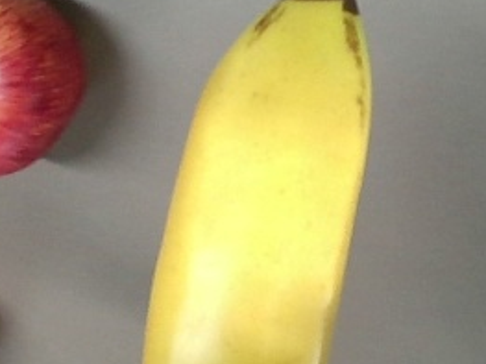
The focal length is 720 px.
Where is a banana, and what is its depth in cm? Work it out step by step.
Position in the image: (250, 270)
Opposite edges: (152, 292), (335, 316)
Size in pixels = sqrt((335 - 152)**2 + (316 - 292)**2) = 185 px
Real size ~ 3.3 cm
Distance = focal length * real size / size in pixels = 720 * 3.3 / 185 = 12.8 cm
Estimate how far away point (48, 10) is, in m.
0.279
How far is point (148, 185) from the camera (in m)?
0.328
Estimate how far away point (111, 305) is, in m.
0.351
